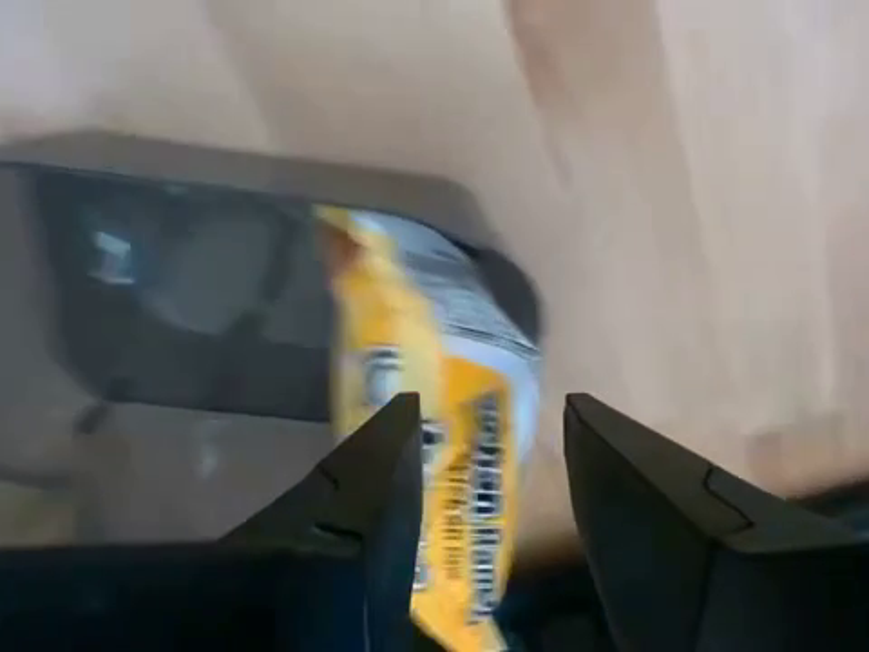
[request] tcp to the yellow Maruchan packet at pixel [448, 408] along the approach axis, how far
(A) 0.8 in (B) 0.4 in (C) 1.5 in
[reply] (C)
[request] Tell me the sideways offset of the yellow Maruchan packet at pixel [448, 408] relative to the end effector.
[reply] Left 0.4 in
